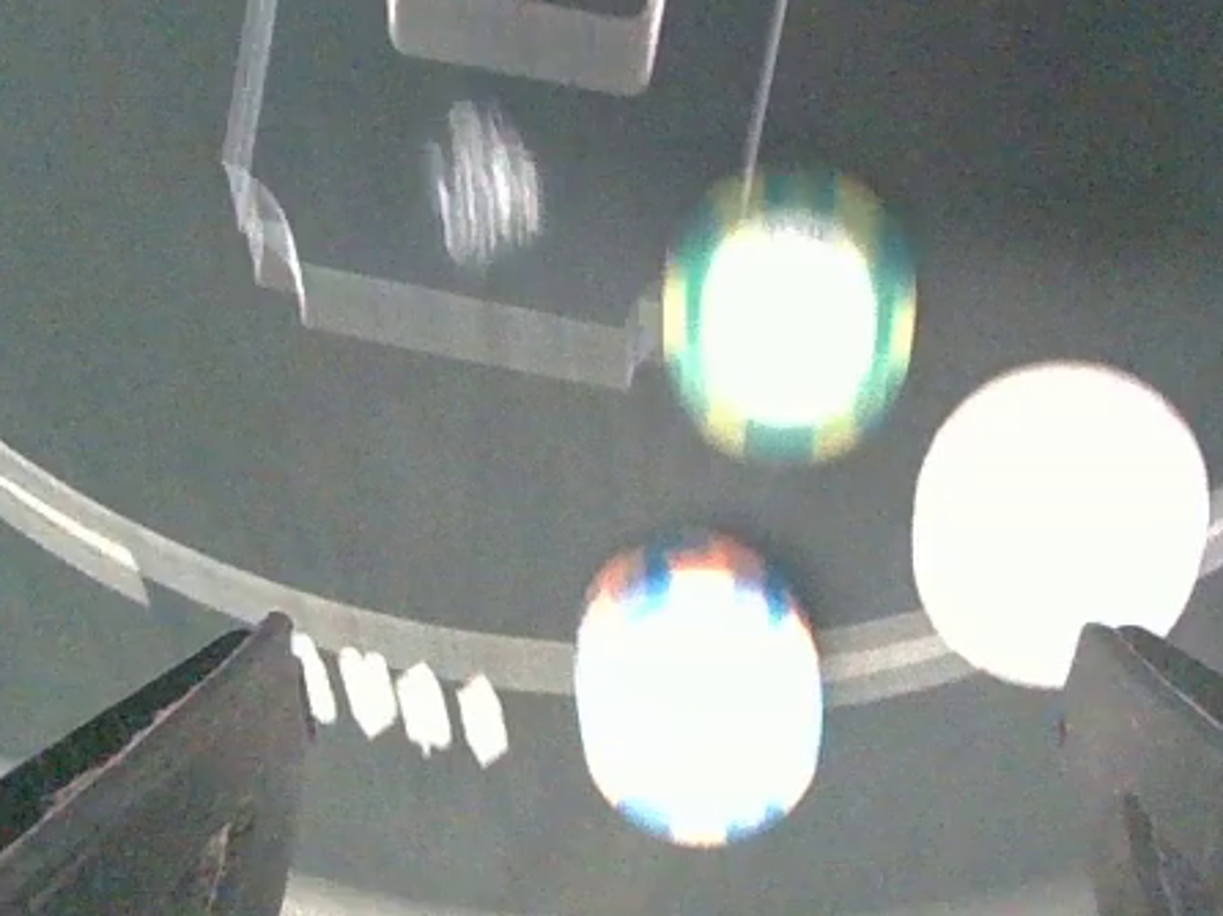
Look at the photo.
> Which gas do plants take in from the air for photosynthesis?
Carbon dioxide
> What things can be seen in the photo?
Round chips, gripper jaws, and a dark surface with pale markings
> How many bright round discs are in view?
There are three bright round discs.
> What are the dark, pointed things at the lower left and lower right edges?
The gripper's jaws
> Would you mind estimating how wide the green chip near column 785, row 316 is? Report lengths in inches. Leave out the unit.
1.6
